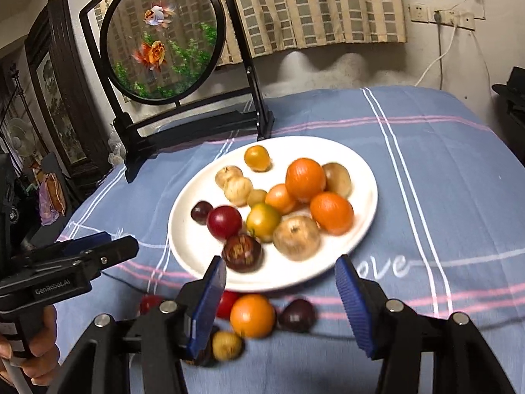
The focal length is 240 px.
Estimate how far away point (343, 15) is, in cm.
62.7
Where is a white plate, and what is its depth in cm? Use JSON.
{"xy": [193, 247], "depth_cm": 25.9}
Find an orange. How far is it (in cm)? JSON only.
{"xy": [331, 210], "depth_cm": 21.9}
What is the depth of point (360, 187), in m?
0.26
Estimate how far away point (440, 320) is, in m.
0.07
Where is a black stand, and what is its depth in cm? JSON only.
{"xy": [260, 119], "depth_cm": 41.0}
